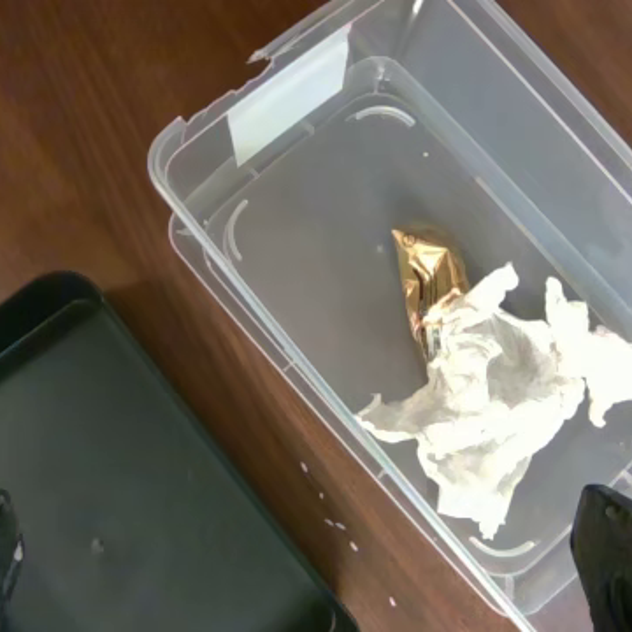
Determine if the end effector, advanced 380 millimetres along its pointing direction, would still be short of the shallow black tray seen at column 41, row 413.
no
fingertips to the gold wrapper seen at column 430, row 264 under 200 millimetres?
no
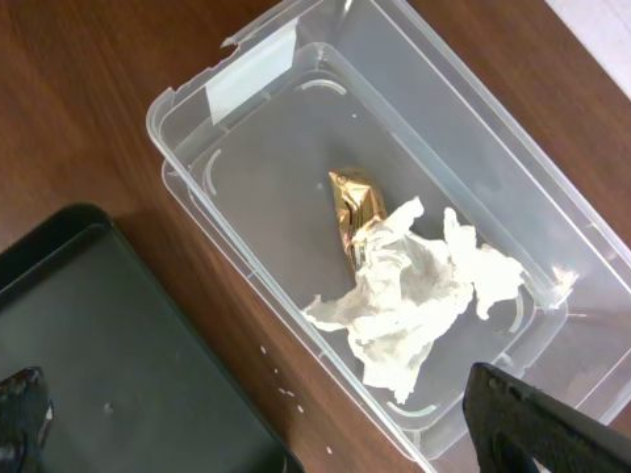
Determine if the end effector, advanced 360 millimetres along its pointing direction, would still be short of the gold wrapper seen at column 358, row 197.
no
